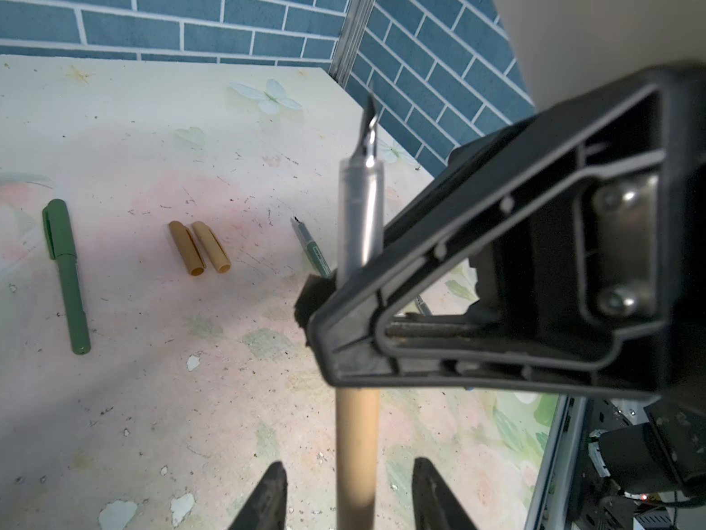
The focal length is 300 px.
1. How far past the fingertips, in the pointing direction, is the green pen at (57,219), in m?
0.202
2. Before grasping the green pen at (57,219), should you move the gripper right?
nope
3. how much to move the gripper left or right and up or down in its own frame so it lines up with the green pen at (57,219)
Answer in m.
0.246 to the left / 0.027 up
